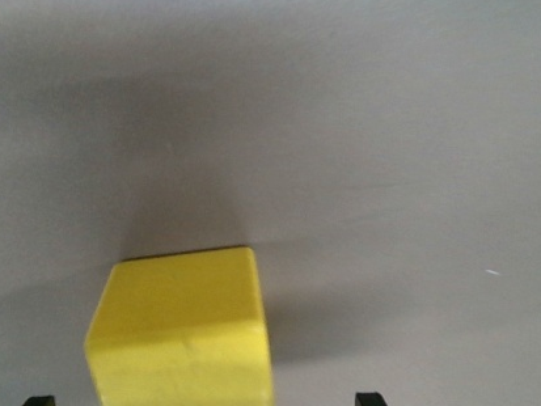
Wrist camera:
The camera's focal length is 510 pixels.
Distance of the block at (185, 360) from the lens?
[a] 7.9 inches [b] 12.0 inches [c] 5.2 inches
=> c
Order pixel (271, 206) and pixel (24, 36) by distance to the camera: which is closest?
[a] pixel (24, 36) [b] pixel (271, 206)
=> a
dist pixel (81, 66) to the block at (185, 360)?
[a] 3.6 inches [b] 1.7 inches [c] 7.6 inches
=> a
